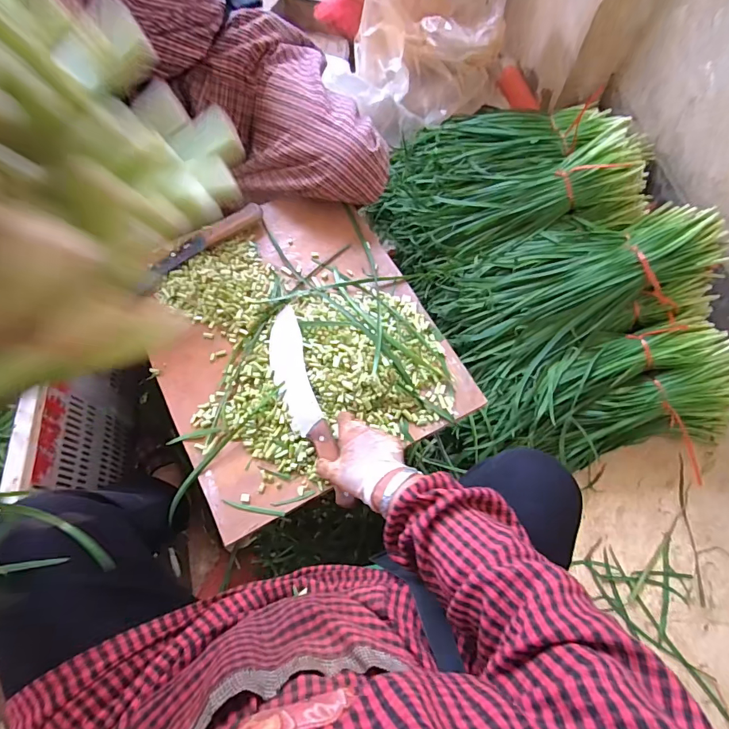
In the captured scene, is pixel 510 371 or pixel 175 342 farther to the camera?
pixel 510 371

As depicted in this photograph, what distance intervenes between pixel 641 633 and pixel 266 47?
49.23 inches

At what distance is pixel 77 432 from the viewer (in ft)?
2.216

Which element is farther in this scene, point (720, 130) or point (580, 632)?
point (720, 130)

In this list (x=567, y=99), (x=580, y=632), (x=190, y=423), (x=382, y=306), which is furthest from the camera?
(x=567, y=99)

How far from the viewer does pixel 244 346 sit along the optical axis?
65.9cm

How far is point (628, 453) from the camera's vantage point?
0.876 metres

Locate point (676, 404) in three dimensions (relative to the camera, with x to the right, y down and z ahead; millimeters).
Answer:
(575, 75, 782)

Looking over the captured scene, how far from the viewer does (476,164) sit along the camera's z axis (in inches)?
38.14

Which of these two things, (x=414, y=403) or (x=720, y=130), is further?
(x=720, y=130)

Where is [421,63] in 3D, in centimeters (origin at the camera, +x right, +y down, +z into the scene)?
(14.2, -75.0, 108.8)

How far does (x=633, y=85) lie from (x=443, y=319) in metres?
0.798

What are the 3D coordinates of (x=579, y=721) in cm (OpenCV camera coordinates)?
(12.4, 20.6, 23.9)

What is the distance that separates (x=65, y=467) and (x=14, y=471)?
0.397 feet

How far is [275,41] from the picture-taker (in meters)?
0.768

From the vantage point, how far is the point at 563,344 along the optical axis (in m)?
0.793

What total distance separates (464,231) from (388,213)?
0.721 ft

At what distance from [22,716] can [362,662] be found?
0.311 metres

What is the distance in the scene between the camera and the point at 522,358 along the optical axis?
80.8 centimetres

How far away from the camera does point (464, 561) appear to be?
365 mm

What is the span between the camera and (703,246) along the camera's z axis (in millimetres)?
730

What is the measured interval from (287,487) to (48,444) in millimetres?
342

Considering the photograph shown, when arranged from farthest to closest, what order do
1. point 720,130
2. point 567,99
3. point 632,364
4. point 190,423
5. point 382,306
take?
point 567,99 > point 720,130 > point 632,364 > point 382,306 > point 190,423
